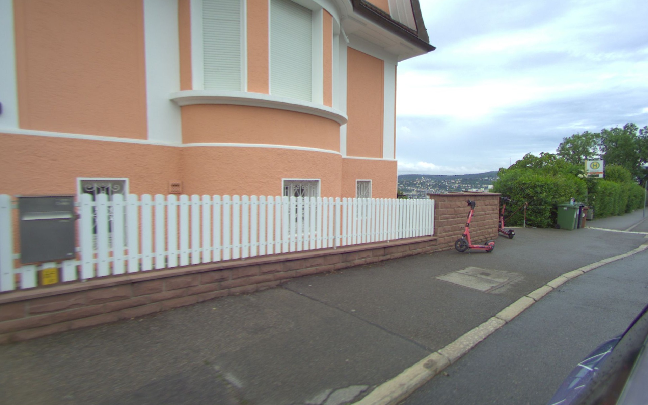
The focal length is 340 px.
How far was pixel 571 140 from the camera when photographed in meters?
70.1

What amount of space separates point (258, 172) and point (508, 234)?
934 cm

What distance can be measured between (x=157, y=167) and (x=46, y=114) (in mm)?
1511

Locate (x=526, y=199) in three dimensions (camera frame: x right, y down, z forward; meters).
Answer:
(8.35, 0.05, 13.53)

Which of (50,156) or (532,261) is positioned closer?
(50,156)

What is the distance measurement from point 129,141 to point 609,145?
300 feet

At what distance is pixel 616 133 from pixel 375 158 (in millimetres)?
82923

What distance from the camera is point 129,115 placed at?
203 inches

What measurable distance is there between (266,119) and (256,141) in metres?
0.42

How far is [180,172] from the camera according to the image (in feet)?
18.6

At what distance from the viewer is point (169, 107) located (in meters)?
5.57

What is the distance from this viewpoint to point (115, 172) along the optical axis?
5.00 meters

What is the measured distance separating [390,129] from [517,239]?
509 cm

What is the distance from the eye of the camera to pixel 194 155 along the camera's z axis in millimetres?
5558

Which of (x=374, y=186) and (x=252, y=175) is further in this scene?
(x=374, y=186)

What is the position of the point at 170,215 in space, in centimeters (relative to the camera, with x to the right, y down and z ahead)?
(-170, 18, 381)

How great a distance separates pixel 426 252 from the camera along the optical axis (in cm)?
751

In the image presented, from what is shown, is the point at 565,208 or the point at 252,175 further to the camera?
the point at 565,208

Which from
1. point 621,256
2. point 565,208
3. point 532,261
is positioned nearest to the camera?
point 532,261

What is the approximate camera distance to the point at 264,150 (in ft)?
18.9

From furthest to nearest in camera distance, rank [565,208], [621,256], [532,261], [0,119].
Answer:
[565,208], [621,256], [532,261], [0,119]

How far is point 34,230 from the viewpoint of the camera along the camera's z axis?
2.96m

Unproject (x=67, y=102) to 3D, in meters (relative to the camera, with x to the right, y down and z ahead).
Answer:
(-3.49, -1.28, 4.64)
